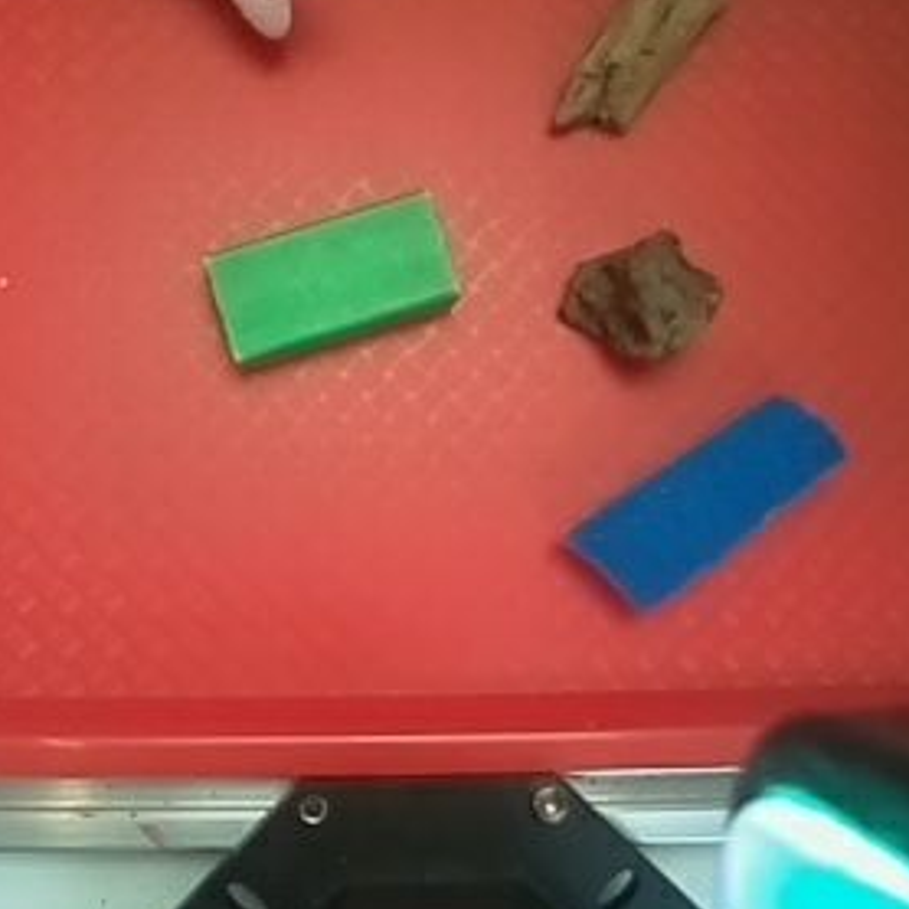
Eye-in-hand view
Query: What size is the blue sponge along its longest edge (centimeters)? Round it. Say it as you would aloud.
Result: eight centimetres
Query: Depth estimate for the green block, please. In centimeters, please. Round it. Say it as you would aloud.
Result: twenty-nine centimetres
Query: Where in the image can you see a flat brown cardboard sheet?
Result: no flat brown cardboard sheet in this image
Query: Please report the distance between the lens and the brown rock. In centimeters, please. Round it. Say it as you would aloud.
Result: twenty-eight centimetres
